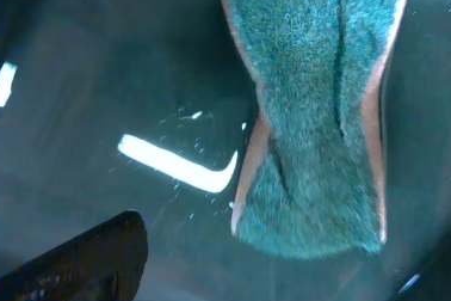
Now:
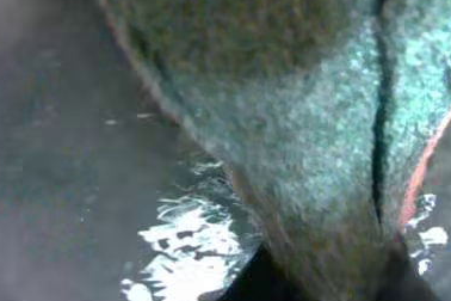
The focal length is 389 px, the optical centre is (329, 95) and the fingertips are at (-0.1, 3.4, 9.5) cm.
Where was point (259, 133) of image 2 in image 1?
[282, 50]
